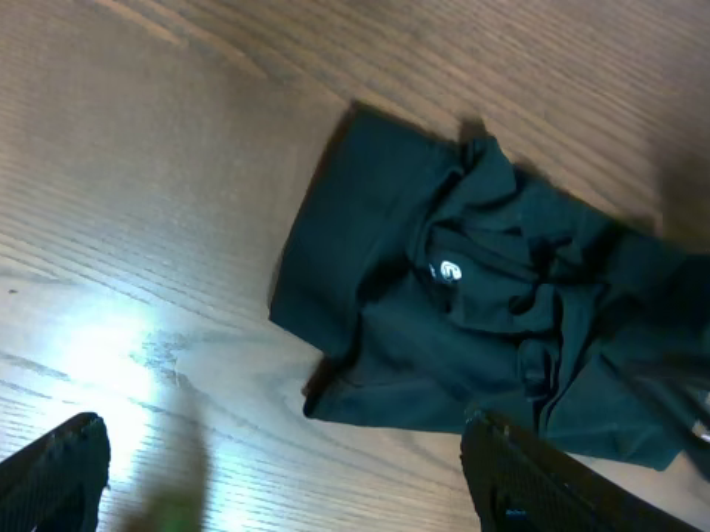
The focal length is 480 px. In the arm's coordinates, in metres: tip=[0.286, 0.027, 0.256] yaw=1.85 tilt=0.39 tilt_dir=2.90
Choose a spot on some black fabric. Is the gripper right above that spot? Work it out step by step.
Black fabric: at (577, 297)
Where the gripper would land: (213, 267)
Gap right in the image ≈ 0.285 m
Gap up in the image ≈ -0.023 m
Image right, in the arm's axes = (cos(yaw), sin(yaw)) = (cos(1.85), sin(1.85)) = (-0.276, 0.961)
Image up, in the arm's axes = (-sin(yaw), cos(yaw)) = (-0.961, -0.276)
Move = gap right · image right + gap up · image up = 0.285 · (-0.276, 0.961) + (-0.023) · (-0.961, -0.276) = (-0.057, 0.280) m
New position = tip + move = (0.286, 0.027) + (-0.057, 0.280) = (0.229, 0.307) m
Distance to move = √((-0.057)² + 0.280²) = 0.286 m
Lined up (within 0.02 m)? 0.286 ≥ 0.02, so no
